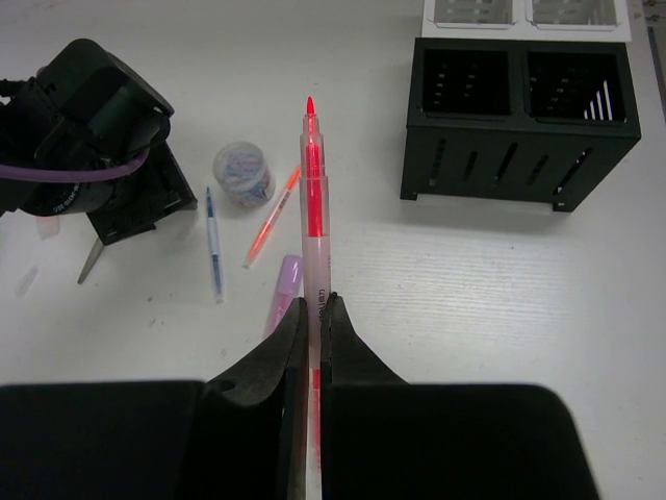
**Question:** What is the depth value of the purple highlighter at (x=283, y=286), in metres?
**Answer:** 0.435 m.

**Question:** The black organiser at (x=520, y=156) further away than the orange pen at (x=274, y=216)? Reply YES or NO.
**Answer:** NO.

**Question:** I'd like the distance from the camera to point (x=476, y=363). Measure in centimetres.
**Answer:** 39.7 cm.

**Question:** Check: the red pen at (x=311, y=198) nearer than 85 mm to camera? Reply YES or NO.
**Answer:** NO.

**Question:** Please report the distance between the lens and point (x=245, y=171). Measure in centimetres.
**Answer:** 45.2 cm.

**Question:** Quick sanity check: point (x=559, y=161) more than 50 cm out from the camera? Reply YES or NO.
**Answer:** NO.

